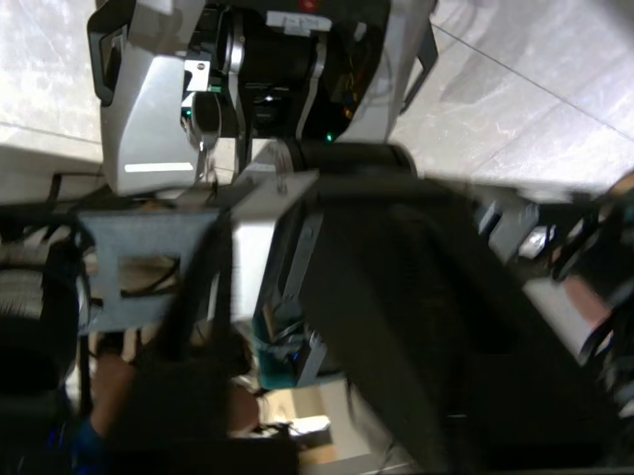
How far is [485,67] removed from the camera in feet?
3.679

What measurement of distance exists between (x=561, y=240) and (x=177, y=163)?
2.069 feet

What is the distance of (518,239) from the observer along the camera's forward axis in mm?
501

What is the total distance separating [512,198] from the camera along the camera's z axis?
48.6cm

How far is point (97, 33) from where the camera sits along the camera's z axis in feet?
1.871

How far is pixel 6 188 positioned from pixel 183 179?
1.880 ft

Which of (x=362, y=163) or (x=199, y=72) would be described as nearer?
(x=362, y=163)

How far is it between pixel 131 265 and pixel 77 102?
2.367 ft

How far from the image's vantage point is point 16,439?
0.784ft

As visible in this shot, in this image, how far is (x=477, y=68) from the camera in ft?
3.664

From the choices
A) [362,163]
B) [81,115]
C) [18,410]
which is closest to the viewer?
[18,410]

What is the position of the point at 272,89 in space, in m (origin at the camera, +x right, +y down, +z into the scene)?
(-0.079, -0.256, 0.738)

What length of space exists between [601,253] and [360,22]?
49.2cm

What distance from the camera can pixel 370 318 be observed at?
33.7 cm

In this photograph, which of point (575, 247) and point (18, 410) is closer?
point (18, 410)

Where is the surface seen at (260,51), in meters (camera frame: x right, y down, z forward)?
(-0.094, -0.303, 0.691)

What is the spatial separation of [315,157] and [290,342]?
0.222 meters

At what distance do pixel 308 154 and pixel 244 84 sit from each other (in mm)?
311

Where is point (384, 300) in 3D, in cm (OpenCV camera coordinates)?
(5.0, 4.8, 33.1)

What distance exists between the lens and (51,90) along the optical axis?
2.787 ft

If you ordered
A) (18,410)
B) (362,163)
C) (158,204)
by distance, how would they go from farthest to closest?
(362,163) > (158,204) > (18,410)

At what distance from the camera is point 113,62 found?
24.98 inches
